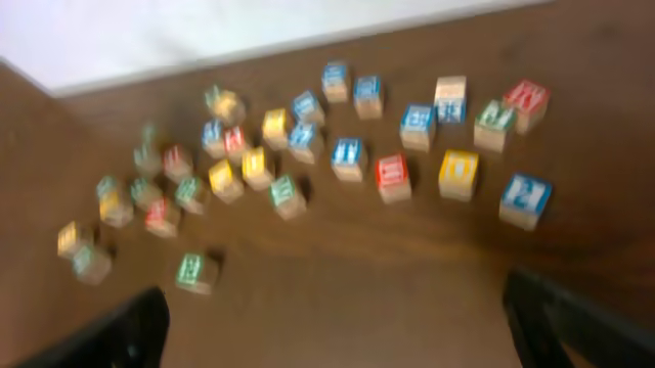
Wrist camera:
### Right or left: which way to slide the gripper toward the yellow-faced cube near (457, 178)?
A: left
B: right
B

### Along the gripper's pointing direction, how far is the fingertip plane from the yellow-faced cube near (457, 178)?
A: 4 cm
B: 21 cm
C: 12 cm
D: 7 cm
B

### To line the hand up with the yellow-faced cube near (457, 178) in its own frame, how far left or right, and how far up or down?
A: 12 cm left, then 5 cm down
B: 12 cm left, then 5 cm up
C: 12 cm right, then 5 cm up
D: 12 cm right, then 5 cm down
D

